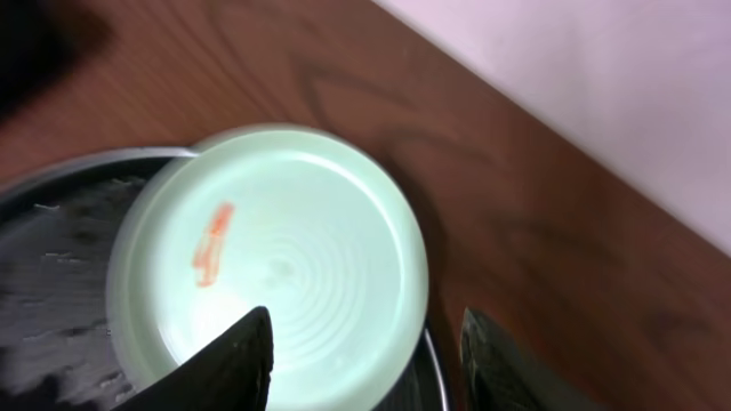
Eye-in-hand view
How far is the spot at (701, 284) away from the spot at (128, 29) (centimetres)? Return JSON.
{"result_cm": 49.7}

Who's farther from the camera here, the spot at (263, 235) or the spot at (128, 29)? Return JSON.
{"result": "spot at (128, 29)"}

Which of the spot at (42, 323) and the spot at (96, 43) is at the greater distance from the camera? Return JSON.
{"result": "spot at (96, 43)"}

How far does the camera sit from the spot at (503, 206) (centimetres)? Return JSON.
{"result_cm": 28.5}

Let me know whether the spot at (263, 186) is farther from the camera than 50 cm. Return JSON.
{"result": false}

